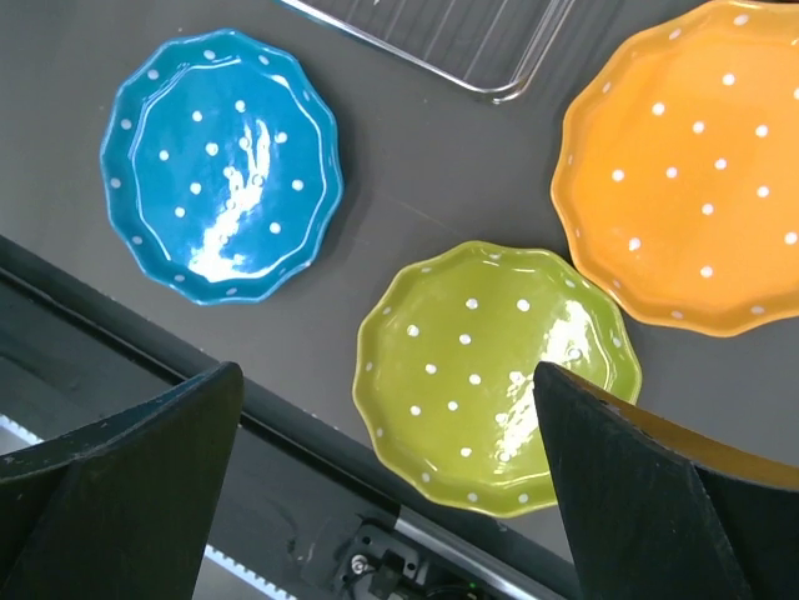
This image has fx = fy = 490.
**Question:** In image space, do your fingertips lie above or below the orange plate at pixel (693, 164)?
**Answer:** The fingertips appear below the orange plate at pixel (693, 164) in the photo.

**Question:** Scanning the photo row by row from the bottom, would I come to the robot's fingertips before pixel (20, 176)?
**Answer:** Yes.

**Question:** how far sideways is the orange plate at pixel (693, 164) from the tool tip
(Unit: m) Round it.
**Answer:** 0.19m right, approximately.

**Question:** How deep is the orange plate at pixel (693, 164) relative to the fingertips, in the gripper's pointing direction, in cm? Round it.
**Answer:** Close to 18cm.

